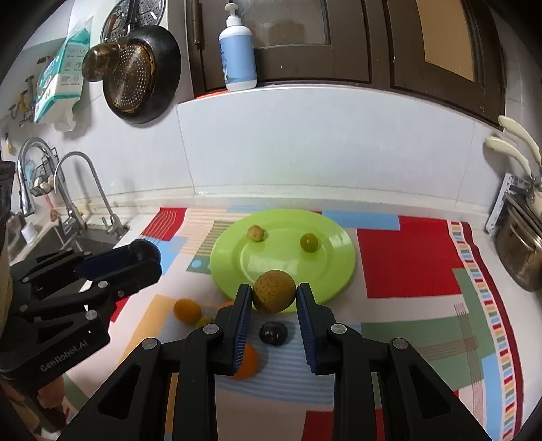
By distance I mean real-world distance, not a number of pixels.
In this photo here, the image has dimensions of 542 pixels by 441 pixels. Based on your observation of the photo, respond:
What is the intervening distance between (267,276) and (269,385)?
146 millimetres

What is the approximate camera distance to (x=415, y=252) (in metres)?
0.303

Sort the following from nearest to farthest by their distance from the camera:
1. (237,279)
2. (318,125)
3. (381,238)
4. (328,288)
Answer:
1. (328,288)
2. (237,279)
3. (318,125)
4. (381,238)

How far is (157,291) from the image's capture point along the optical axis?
285 mm

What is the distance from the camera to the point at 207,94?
34.6cm

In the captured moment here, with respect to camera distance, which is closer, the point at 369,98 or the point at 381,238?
the point at 369,98

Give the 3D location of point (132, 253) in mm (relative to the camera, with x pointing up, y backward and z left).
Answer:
(-16, -135, 110)

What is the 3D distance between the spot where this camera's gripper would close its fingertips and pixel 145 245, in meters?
0.099

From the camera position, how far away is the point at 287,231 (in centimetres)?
36.7

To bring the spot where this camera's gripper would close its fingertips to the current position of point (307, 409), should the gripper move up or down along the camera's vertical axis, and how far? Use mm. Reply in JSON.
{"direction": "down", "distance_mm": 139}

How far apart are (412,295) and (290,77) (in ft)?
1.412

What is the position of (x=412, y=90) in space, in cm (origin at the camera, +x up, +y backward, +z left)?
(28.4, -27.1, -27.5)

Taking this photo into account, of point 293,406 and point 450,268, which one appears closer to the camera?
point 293,406

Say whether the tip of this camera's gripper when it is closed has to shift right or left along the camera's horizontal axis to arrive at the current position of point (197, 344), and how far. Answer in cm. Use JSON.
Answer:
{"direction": "left", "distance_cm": 2.9}

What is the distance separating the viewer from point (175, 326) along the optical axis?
0.776 ft

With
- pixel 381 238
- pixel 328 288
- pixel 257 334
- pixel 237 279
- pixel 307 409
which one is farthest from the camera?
pixel 381 238

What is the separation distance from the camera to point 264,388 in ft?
0.572

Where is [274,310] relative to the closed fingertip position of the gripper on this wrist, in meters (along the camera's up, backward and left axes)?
(-0.008, 0.014, 0.001)

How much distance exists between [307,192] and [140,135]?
39.7 cm

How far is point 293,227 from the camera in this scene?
371mm

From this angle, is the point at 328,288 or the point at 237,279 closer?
the point at 328,288

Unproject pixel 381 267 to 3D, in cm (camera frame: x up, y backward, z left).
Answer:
(-5.3, -29.1, -16.7)

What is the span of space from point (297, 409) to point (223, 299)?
0.174 meters

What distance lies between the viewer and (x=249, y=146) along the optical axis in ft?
1.177

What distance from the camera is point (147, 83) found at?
0.253 meters

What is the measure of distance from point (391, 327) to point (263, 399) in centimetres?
17.3

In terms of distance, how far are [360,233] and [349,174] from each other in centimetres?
11.0
